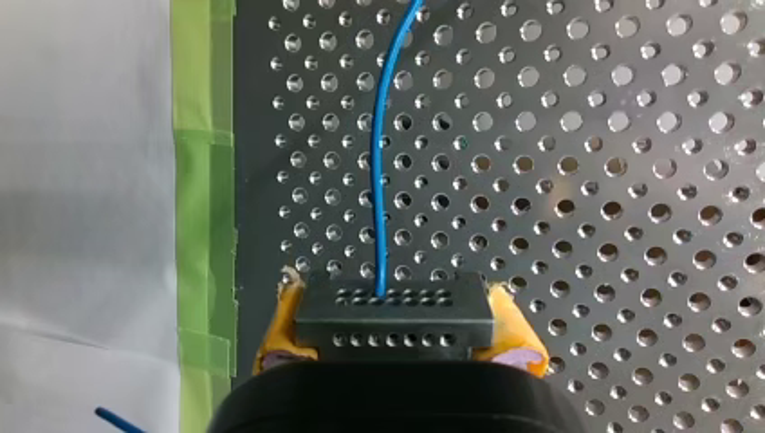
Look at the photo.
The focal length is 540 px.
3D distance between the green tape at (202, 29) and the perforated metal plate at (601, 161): 22 cm.
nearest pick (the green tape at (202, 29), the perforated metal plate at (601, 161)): The perforated metal plate.
